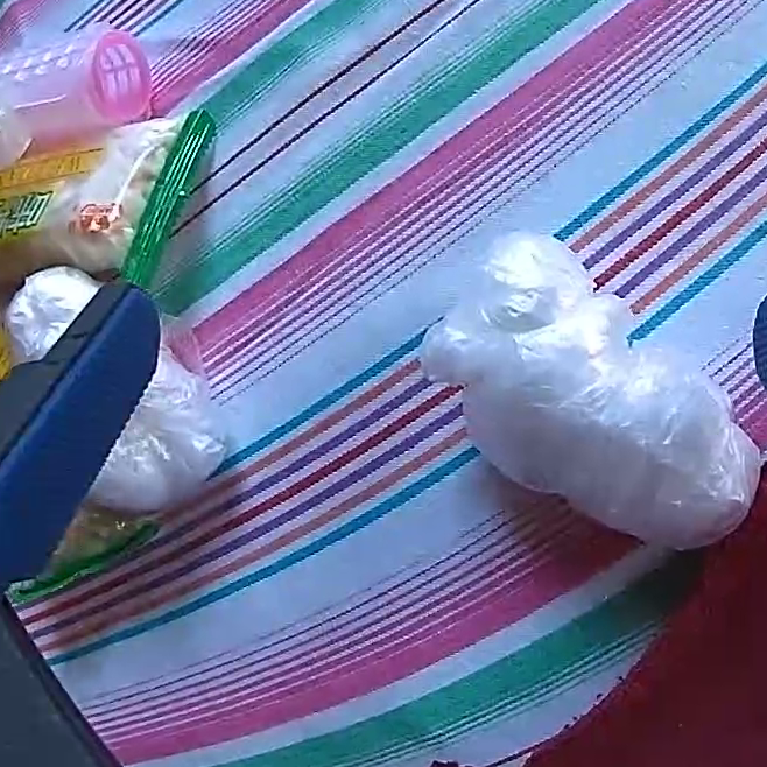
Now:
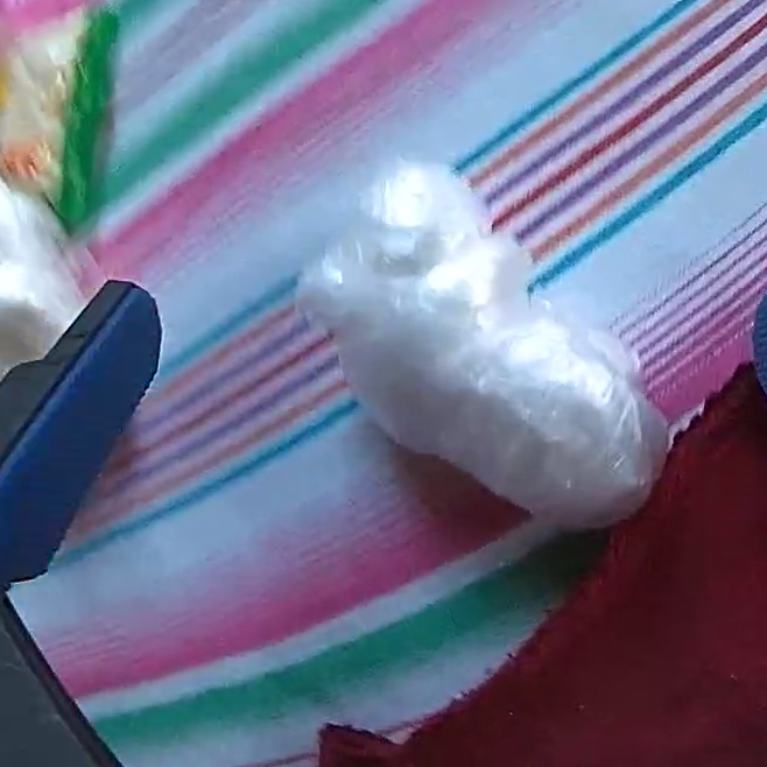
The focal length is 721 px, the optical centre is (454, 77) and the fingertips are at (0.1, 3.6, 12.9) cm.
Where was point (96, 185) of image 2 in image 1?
[200, 270]
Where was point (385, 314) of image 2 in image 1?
[511, 364]
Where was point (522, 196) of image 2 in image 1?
[616, 260]
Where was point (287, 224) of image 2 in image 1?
[394, 298]
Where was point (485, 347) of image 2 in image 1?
[604, 387]
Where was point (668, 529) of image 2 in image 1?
[757, 550]
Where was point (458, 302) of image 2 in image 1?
[577, 350]
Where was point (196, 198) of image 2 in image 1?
[302, 277]
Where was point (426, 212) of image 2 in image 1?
[543, 273]
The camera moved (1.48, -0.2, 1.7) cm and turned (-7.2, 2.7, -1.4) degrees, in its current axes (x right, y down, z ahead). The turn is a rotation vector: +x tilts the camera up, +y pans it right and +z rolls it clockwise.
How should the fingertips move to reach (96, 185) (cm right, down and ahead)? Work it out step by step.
Match in image 1: (200, 270)
Lens distortion: too large to triangulate
Estimated depth ≈ 17.9 cm
Right of the camera ≈ -9.8 cm
Down from the camera ≈ 3.0 cm
Offset = (right, down, depth) - fingertips = (-9.8, 3.0, 17.9) - (0.1, 3.6, 12.9) = (-9.9, -0.6, 5.0) cm
Would the fingertips close on that exact spot? no
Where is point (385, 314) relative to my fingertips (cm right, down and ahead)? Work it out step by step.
Match in image 1: (511, 364)
Lens distortion: large, but it mostly cancels out here
Corrected for the turn = (511, 364) rotated by (7.2, -2.7, 1.4) degrees = (470, 264)
Disparity in x = 470 - 385 = 85 px
Pixels from centre = 470 - 454 = 16 px
Depth = (focal length × move right - pixels from centre × move ahead) / disparity = (721 × 1.48 - 16 × 1.7) / 85 = (1067.08 - 27.2) / 85 = 1039.88 / 85 = 12.2 cm
Right of the camera ≈ -1.2 cm
Down from the camera ≈ 4.2 cm
Offset = (right, down, depth) - fingertips = (-1.2, 4.2, 12.2) - (0.1, 3.6, 12.9) = (-1.3, 0.6, -0.7) cm
Would the fingertips close on that exact spot? yes
